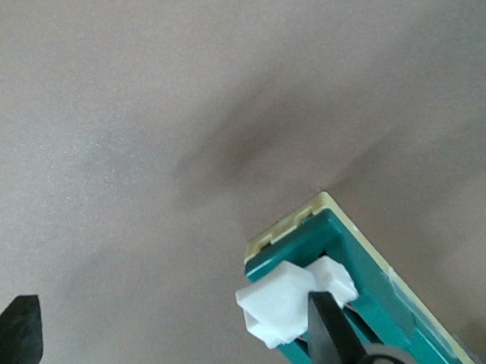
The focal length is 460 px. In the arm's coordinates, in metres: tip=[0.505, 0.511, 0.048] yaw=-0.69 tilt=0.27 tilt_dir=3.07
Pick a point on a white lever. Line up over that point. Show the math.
White lever: pixel (278, 303)
Going straight down, the gripper lands at: (203, 237)
Error right in the image: about 0.037 m
Error up in the image: about 0.004 m
Image right, in the arm's axes = (cos(yaw), sin(yaw)) = (cos(-0.69), sin(-0.69)) = (0.771, -0.637)
Image up, in the arm's axes = (-sin(yaw), cos(yaw)) = (0.637, 0.771)
Move = error right * image right + error up * image up = 0.037 * (0.771, -0.637) + 0.004 * (0.637, 0.771) = (0.031, -0.020) m
New position = tip + move = (0.505, 0.511) + (0.031, -0.020) = (0.536, 0.491) m
Length of the move = sqrt(0.031^2 + (-0.020)^2) = 0.037 m
Lined up before moving (within 0.02 m)? 0.037 >= 0.02, so no
